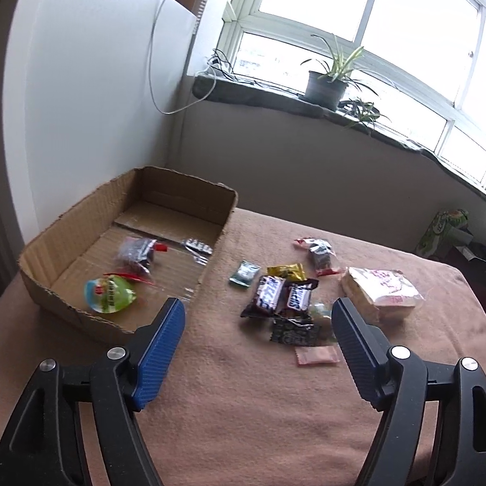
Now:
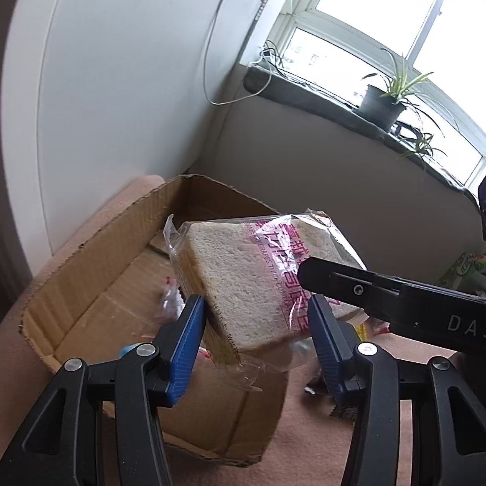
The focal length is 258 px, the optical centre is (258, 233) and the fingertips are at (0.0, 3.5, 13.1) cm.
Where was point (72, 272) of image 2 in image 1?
[54, 234]
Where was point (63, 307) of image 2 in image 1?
[49, 261]
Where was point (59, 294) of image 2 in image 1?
[46, 249]
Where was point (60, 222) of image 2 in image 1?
[48, 211]
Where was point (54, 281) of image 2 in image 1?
[41, 238]
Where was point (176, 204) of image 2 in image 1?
[134, 191]
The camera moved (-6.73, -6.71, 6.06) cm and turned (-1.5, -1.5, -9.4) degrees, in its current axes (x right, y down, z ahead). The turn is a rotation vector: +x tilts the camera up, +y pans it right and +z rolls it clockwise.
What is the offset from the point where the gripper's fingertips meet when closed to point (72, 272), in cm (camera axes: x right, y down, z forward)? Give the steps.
Match in image 1: (54, 234)
Lens distortion: too large to triangulate
Depth by eye ≈ 15.1 cm
Right of the camera ≈ -13.7 cm
Down from the camera ≈ 2.8 cm
Offset = (right, down, depth) − fingertips = (-13.7, 2.8, 15.1) − (0.0, 3.5, 13.1) = (-13.7, -0.7, 2.0) cm
Would the fingertips close on that exact spot? no
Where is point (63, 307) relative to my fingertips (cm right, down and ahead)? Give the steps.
Match in image 1: (49, 261)
Lens distortion: too large to triangulate
Depth by eye ≈ 14.6 cm
Right of the camera ≈ -14.6 cm
Down from the camera ≈ 5.5 cm
Offset = (right, down, depth) − fingertips = (-14.6, 5.5, 14.6) − (0.0, 3.5, 13.1) = (-14.6, 2.0, 1.5) cm
Would the fingertips close on that exact spot? no
